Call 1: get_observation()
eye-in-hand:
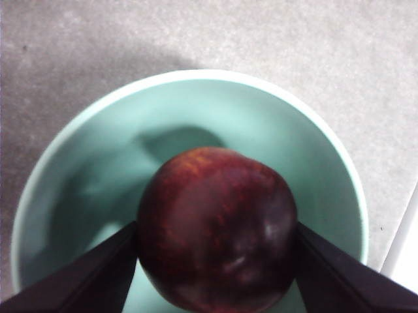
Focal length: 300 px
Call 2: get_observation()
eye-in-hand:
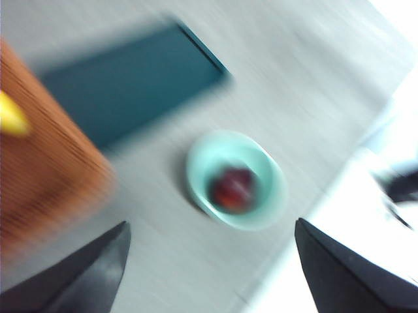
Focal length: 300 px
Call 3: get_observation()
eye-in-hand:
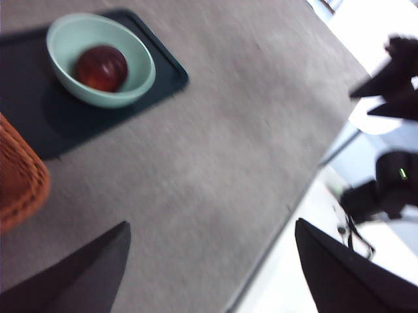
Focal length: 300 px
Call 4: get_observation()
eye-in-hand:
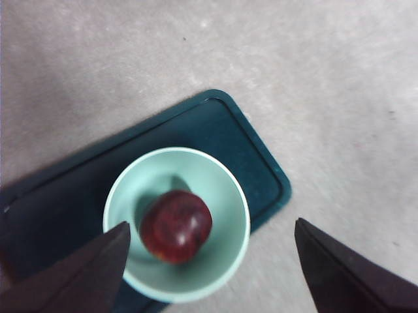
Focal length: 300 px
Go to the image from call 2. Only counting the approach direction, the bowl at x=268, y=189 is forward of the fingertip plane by 255 mm.
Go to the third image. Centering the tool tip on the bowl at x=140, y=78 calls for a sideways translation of 98 mm to the left.
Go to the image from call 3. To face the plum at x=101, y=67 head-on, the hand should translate 133 mm to the left and 47 mm up.
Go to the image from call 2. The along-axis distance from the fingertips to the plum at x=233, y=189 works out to 222 mm.
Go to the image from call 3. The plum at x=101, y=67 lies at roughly 351 mm from the camera.
